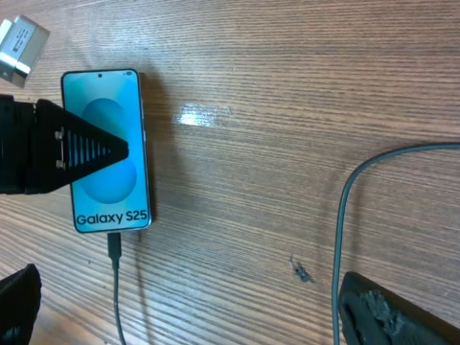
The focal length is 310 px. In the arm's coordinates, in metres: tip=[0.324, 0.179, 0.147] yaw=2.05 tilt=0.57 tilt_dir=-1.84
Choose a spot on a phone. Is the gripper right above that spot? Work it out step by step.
Phone: pixel (101, 92)
Going straight down, the gripper lands at: (278, 207)
Error right in the picture ≈ -0.143 m
Error up in the picture ≈ 0.093 m
Picture right, in the arm's axes = (cos(yaw), sin(yaw)) = (cos(2.05), sin(2.05)) = (-0.461, 0.887)
Picture up, in the arm's axes = (-sin(yaw), cos(yaw)) = (-0.887, -0.461)
Move = error right × picture right + error up × picture up = -0.143 × (-0.461, 0.887) + 0.093 × (-0.887, -0.461) = (-0.017, -0.170) m
Goal = tip + move = (0.324, 0.179) + (-0.017, -0.170) = (0.307, 0.009) m
Length of the move = √((-0.017)² + (-0.170)²) = 0.171 m
Lined up (within 0.02 m)? 0.171 ≥ 0.02, so no
